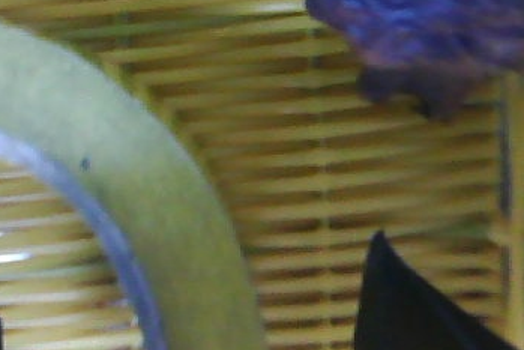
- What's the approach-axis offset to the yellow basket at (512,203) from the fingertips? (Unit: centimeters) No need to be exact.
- 3 cm
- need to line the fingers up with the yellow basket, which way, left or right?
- right
